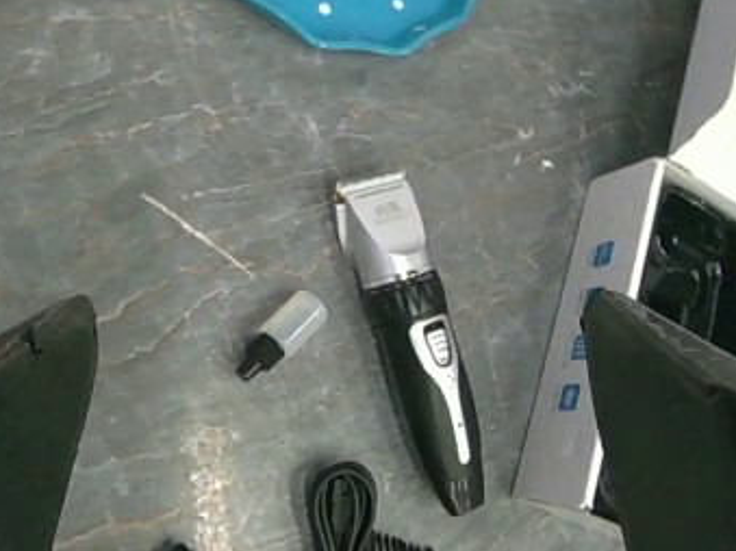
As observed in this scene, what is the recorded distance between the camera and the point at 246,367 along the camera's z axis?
0.412 m

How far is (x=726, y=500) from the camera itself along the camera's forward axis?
0.097 meters

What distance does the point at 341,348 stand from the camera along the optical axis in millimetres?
451

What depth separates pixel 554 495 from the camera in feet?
1.497

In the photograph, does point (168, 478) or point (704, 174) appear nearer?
point (168, 478)

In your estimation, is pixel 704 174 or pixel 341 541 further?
pixel 704 174

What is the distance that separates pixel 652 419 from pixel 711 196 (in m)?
0.441

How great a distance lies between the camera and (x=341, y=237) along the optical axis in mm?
449

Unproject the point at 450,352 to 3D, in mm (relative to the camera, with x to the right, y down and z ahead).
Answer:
(41, 38, 433)

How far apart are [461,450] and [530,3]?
29.3 centimetres

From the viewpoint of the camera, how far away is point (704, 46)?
1.677 feet

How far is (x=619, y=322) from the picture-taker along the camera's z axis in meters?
0.133

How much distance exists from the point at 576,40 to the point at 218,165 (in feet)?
0.891

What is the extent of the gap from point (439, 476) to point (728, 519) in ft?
1.145

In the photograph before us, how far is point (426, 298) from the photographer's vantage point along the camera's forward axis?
431 mm

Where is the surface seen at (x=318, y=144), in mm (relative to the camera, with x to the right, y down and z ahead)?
(-27, -71, 458)

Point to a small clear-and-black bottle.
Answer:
(285, 332)

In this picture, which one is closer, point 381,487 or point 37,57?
point 37,57
